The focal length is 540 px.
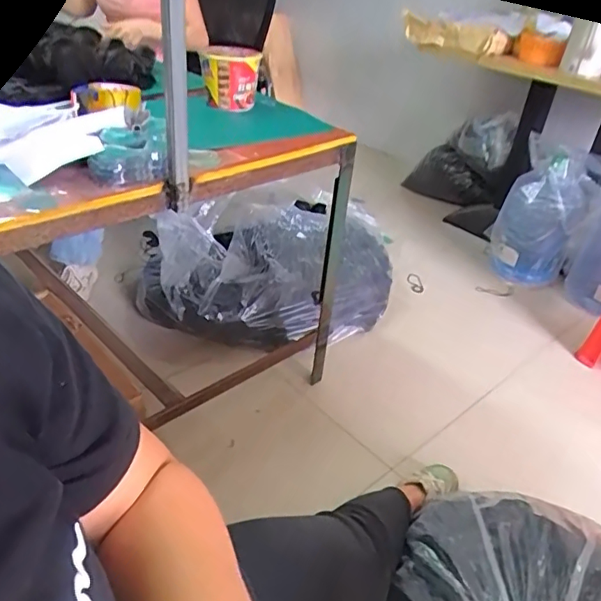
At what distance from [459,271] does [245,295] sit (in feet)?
3.955

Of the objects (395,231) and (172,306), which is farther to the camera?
(395,231)

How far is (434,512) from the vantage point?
1017 mm

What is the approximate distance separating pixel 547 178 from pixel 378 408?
1.048m

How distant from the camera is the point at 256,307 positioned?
1.640m

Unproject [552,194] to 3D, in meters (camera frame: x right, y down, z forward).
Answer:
(0.940, -0.397, 2.022)

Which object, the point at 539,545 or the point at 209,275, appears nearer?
the point at 539,545

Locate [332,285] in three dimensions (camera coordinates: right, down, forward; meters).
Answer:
(0.081, -0.038, 1.387)

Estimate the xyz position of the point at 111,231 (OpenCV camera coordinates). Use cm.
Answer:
(-76.6, -28.2, 220.0)

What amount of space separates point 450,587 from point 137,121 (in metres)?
0.932

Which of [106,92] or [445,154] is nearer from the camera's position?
[106,92]

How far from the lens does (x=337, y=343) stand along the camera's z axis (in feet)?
5.980

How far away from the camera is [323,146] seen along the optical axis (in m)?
1.080

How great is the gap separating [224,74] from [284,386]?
2.747ft

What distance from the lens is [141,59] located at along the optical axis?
133.6cm

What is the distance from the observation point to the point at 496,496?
1084mm

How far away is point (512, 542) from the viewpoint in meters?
0.939

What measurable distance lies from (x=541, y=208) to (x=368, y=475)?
134.0 cm

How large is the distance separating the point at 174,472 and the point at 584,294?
7.542 feet

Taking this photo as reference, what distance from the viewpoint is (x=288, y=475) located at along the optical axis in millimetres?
1419

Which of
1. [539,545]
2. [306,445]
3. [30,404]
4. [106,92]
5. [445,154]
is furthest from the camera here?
[445,154]

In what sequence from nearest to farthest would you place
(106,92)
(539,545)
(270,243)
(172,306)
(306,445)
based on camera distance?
(539,545) < (106,92) < (306,445) < (172,306) < (270,243)

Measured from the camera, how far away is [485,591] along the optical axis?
85.1 centimetres
